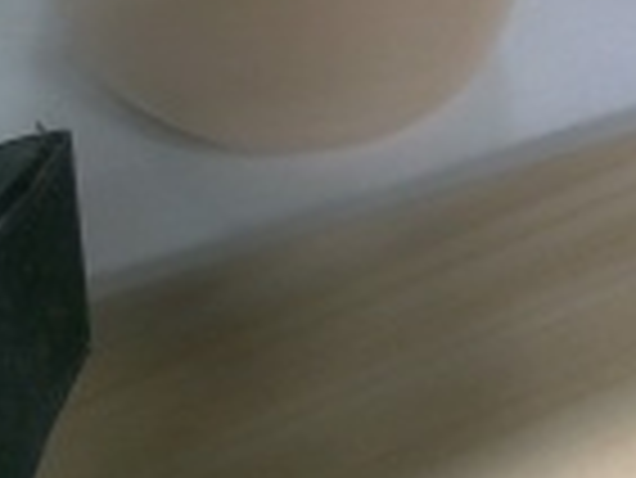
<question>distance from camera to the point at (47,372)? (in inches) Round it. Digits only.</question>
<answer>4</answer>
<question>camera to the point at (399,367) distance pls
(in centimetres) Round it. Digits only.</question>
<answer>17</answer>
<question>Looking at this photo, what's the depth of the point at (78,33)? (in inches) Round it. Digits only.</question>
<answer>6</answer>
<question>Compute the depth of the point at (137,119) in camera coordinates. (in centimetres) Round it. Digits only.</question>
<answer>17</answer>
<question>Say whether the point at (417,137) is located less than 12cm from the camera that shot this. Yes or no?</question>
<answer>no</answer>
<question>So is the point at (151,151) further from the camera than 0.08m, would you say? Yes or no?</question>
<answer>yes</answer>
